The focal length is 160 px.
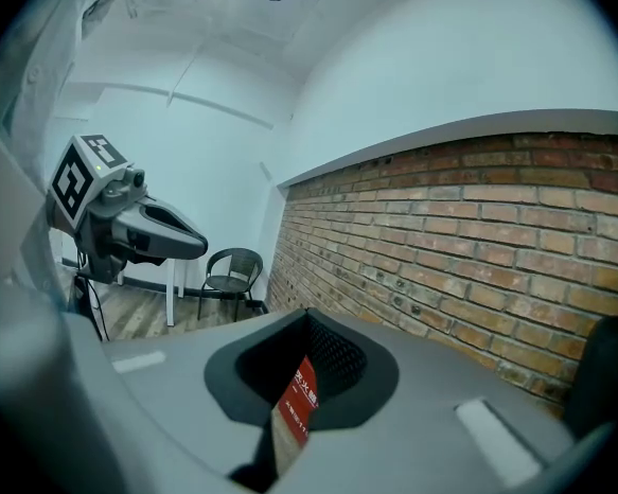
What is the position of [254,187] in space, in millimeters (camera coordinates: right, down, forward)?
(-587, -639, 1599)

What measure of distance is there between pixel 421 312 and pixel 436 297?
72mm

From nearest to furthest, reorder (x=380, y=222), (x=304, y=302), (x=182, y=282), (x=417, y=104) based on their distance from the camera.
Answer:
(x=417, y=104), (x=380, y=222), (x=304, y=302), (x=182, y=282)

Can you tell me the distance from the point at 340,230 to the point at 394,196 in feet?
1.147

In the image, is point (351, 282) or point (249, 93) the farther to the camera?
point (249, 93)

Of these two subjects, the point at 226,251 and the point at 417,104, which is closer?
the point at 417,104

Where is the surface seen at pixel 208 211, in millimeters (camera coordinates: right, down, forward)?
(-1030, -346, 1450)

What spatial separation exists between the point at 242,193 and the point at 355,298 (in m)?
1.483

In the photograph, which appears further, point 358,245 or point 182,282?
point 182,282

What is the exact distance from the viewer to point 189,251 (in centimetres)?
15.6

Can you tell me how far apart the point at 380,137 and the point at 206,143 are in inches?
66.27

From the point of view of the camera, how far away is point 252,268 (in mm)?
1596

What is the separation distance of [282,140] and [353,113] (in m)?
1.238

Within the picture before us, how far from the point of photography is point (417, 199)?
515mm

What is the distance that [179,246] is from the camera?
0.146 meters

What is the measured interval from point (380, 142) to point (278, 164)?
1407mm

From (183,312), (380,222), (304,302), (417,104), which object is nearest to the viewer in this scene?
(417,104)

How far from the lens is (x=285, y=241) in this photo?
4.999 feet

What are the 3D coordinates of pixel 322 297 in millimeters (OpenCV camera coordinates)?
(81, 298, 929)

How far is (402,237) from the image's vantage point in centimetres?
55.9

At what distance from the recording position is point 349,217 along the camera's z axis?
828 mm

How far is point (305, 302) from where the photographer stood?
3.531ft

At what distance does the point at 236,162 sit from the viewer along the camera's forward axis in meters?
1.470
